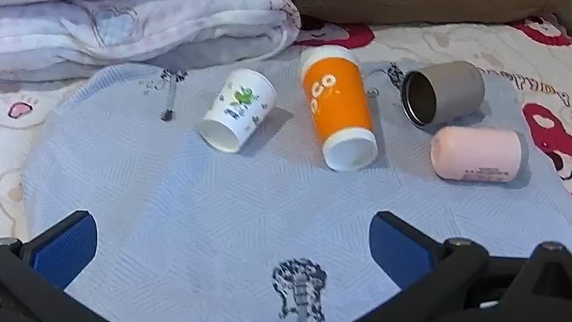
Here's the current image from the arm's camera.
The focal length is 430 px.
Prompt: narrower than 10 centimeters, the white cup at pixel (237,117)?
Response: yes

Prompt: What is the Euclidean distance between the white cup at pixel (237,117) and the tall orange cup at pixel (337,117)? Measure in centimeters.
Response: About 10.7 centimeters.

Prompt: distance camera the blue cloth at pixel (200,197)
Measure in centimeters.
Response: The depth is 43.3 centimeters.

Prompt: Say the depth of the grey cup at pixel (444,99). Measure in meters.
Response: 0.469 meters from the camera.

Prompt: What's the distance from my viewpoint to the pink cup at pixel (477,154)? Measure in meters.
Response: Roughly 0.406 meters.

